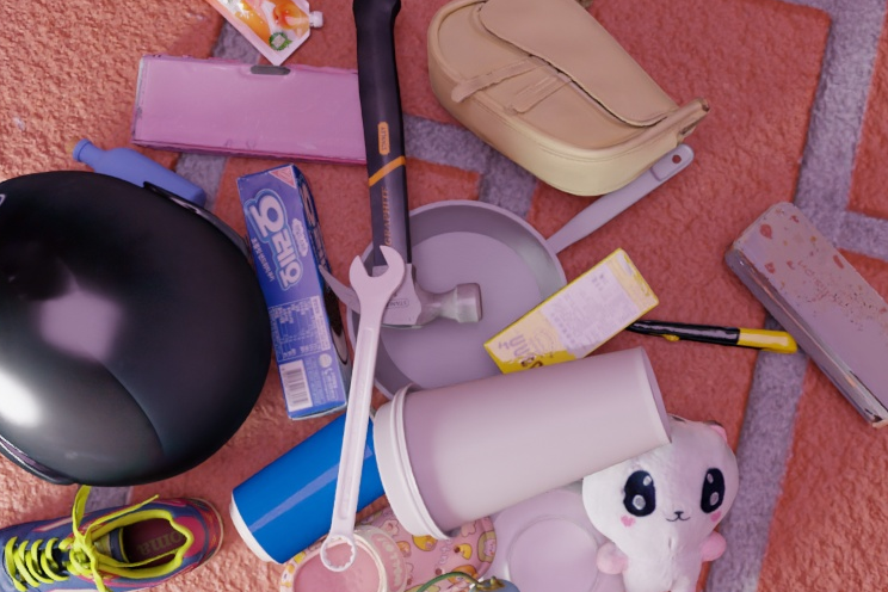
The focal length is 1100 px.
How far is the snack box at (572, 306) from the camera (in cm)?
96.4
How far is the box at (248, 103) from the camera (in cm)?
102.4
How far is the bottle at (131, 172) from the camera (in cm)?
100.8
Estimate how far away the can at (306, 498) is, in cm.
95.7
